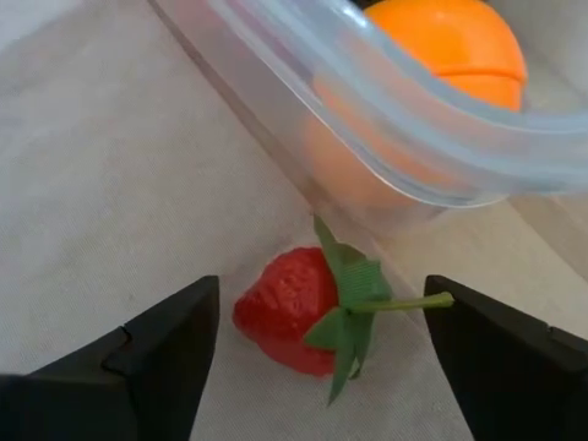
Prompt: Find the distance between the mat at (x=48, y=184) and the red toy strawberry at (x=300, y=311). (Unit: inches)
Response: 3.8 inches

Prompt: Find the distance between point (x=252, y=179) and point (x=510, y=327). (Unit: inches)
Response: 3.4 inches

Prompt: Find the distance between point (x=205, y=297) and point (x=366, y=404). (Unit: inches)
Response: 2.3 inches

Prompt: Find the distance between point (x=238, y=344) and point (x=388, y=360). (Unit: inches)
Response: 1.7 inches

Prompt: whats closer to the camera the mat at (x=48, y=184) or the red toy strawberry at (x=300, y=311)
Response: the red toy strawberry

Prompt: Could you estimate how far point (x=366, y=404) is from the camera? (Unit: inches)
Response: 4.4 inches

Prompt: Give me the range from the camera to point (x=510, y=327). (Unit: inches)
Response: 3.0 inches

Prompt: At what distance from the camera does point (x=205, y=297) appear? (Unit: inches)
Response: 3.5 inches

